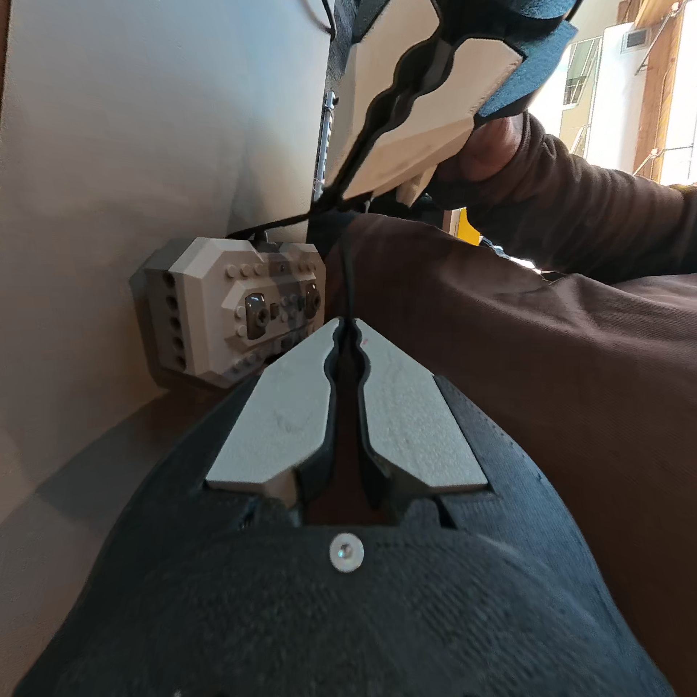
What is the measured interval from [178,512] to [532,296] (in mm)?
284

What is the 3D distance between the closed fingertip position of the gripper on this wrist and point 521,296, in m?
0.182

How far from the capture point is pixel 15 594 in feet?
0.323

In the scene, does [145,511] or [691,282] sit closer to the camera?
[145,511]

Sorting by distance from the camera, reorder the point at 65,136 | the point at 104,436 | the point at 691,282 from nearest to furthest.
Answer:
the point at 65,136 → the point at 104,436 → the point at 691,282

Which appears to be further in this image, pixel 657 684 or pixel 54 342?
pixel 54 342

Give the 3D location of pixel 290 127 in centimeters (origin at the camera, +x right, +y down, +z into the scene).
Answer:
(-3.9, -14.8, 19.6)

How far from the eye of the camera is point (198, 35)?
13.2 cm

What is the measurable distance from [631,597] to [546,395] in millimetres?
106

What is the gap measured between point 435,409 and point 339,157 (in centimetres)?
10.2

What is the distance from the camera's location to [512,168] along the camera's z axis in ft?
0.794

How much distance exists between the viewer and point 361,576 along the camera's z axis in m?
0.047

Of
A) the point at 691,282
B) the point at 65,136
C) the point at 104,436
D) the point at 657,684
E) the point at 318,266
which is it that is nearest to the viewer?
the point at 657,684

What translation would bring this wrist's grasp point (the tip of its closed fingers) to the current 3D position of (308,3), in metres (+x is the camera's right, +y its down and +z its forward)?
(-0.027, -0.217, 0.045)

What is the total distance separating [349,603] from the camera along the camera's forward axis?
44mm

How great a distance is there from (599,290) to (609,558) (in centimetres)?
19.7

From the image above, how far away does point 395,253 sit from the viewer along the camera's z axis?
287 mm

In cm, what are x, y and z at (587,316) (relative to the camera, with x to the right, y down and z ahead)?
(18.8, -2.6, 23.0)

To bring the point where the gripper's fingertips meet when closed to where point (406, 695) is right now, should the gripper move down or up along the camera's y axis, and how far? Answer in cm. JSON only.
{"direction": "down", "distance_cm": 5.9}

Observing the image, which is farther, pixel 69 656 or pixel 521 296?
pixel 521 296

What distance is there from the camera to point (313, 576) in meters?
0.047

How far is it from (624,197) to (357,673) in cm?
40.4

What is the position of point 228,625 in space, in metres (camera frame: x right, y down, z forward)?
(-0.017, 0.040, 0.042)

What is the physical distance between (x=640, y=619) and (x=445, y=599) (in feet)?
0.631

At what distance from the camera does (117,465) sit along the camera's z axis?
123mm

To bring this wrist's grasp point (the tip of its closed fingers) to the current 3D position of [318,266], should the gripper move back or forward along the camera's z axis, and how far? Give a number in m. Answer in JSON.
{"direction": "forward", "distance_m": 0.027}

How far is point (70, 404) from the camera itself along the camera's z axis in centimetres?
10.6
